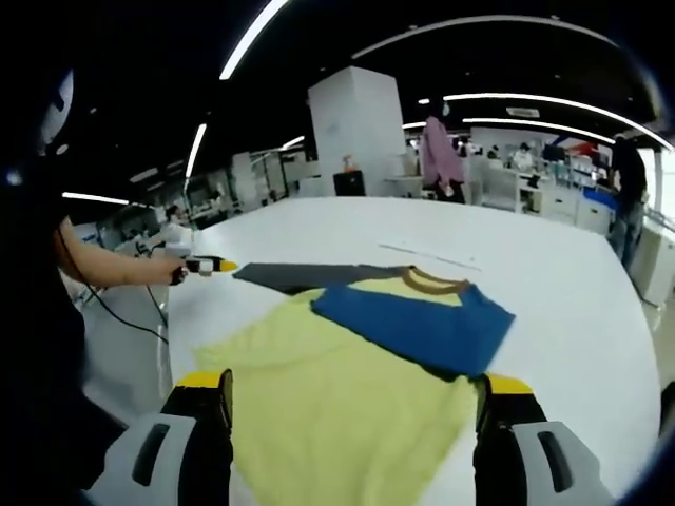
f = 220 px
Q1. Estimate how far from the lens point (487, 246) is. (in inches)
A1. 20.1 in

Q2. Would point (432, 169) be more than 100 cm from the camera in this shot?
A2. yes

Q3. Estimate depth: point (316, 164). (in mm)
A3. 3695 mm

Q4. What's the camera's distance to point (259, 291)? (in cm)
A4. 47.2 cm

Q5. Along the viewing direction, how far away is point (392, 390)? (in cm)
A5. 22.2 cm

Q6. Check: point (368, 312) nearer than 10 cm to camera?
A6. no

